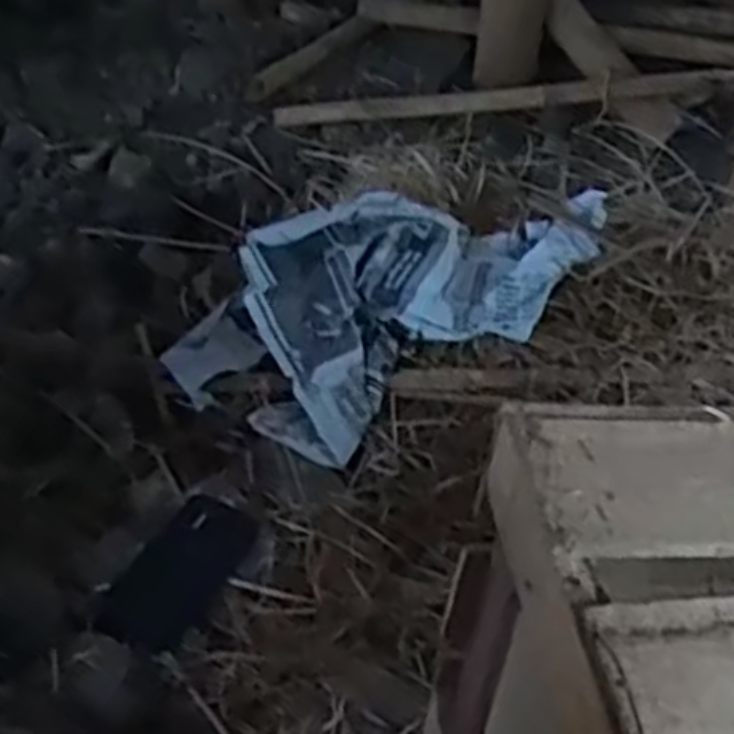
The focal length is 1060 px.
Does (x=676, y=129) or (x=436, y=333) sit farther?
(x=676, y=129)

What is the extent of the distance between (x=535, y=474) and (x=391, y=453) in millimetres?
586

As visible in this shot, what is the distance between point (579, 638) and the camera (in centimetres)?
48.5

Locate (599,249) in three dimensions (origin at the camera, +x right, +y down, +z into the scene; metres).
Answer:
(0.284, -0.143, 1.281)

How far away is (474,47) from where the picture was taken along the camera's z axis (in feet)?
5.755

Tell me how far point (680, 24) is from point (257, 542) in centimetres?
128.0

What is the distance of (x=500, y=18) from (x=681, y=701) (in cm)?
137.5

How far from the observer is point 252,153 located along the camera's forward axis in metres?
1.567

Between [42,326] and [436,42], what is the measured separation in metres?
0.867

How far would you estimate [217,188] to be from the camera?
146.9 cm

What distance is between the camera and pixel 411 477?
1.121 metres

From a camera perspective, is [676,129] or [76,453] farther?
[676,129]

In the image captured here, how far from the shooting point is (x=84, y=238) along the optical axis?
1.332m

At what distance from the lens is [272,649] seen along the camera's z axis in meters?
0.932

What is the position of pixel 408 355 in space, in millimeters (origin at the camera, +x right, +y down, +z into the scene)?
(47, -13, 1180)

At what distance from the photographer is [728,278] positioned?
123.2 centimetres

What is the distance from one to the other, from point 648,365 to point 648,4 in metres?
0.995

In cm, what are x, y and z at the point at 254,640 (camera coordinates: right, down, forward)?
(-10.0, 24.2, 95.1)

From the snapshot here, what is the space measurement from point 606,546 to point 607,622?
4.8cm

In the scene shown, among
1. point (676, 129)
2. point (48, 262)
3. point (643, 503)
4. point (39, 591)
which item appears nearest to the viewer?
point (643, 503)

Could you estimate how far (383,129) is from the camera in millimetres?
1618

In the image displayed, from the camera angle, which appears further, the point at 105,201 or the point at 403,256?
the point at 105,201

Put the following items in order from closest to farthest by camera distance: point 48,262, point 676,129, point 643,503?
1. point 643,503
2. point 48,262
3. point 676,129
